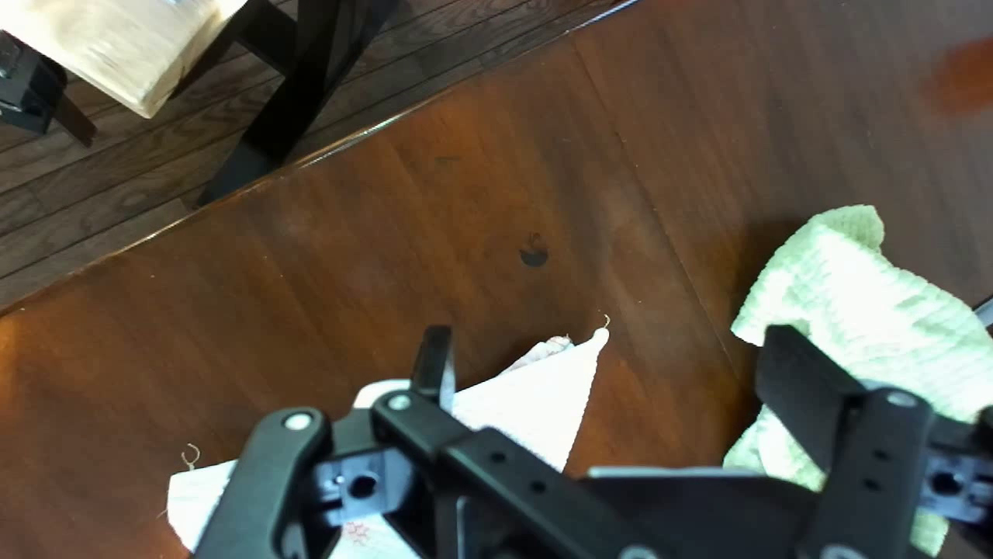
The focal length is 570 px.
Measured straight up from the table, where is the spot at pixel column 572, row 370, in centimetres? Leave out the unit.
3
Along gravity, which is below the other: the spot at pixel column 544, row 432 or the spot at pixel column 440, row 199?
spot at pixel column 440, row 199
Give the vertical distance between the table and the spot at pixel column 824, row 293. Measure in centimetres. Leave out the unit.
6
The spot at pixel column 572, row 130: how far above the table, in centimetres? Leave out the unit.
0
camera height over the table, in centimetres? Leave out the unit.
34
